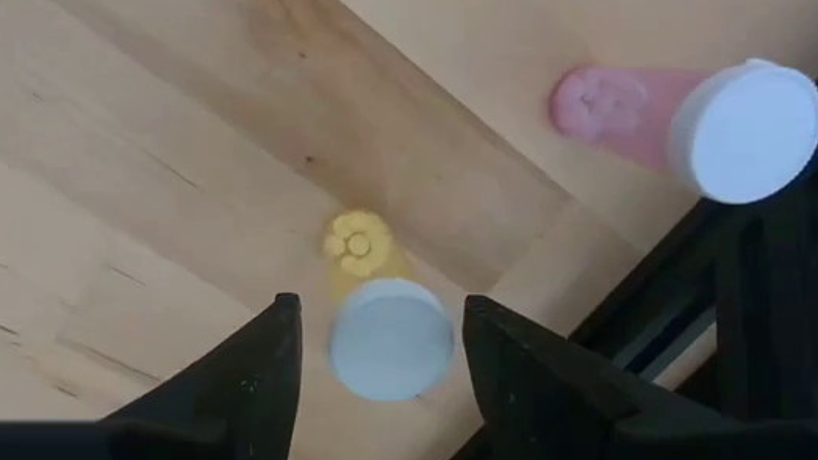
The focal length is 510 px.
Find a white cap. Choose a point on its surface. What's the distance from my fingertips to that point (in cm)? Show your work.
Where the fingertips would meet: at (392, 312), depth ~ 10.9 cm
White cap: at (749, 116), depth ~ 9.1 cm
Ahead = object depth - fingertip depth = 9.1 - 10.9 = -1.8 cm
Right of the fingertips ~ 6.3 cm
Down from the fingertips ~ -3.8 cm
Total distance = sqrt(ahead**2 + right**2 + down**2) = sqrt((-1.8)**2 + 6.3**2 + (-3.8)**2) = 7.6 cm
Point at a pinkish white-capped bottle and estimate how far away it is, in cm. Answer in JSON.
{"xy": [715, 127], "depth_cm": 9.2}
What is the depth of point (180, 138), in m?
0.15
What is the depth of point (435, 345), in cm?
10.0
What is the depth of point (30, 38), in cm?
13.3
